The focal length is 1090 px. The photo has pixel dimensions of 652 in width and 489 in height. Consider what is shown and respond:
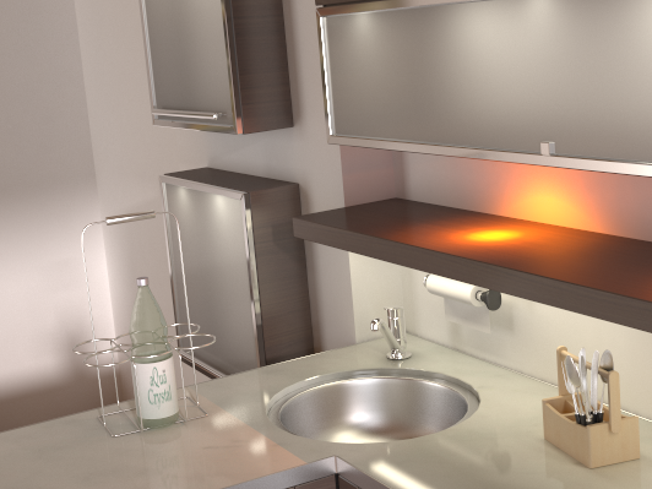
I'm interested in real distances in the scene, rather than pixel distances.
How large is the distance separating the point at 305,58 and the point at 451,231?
691 millimetres

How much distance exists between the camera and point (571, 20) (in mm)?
1701

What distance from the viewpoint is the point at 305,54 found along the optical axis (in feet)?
8.98

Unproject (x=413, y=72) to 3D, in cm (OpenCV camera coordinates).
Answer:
(17, -33, 208)

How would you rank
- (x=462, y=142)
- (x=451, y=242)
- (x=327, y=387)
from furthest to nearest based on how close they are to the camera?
1. (x=327, y=387)
2. (x=451, y=242)
3. (x=462, y=142)

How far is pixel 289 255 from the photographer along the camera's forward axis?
9.53ft

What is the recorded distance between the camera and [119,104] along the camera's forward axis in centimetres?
444

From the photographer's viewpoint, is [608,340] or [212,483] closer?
[212,483]

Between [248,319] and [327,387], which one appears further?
[248,319]

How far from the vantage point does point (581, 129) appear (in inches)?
68.0

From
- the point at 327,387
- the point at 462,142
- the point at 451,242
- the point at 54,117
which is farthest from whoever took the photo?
the point at 54,117

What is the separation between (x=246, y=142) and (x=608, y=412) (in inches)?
56.3

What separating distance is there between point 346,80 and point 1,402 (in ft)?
10.2

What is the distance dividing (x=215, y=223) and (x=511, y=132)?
131 centimetres

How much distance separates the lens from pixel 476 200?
2.50m

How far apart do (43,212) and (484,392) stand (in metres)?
2.93

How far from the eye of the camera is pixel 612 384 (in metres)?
1.93

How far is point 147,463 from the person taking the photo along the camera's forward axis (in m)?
2.11

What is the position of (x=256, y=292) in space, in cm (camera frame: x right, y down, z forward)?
(-18, 13, 287)

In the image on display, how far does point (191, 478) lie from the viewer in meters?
2.03

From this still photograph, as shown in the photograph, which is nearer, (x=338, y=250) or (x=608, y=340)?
(x=608, y=340)

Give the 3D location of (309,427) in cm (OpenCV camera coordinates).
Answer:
(-4, 42, 250)

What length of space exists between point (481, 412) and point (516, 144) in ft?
2.11
